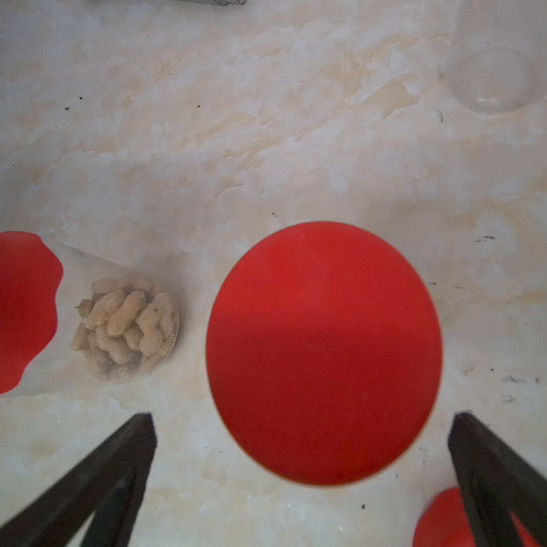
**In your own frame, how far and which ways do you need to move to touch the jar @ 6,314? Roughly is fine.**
Left: 11cm / up: 2cm / forward: 3cm.

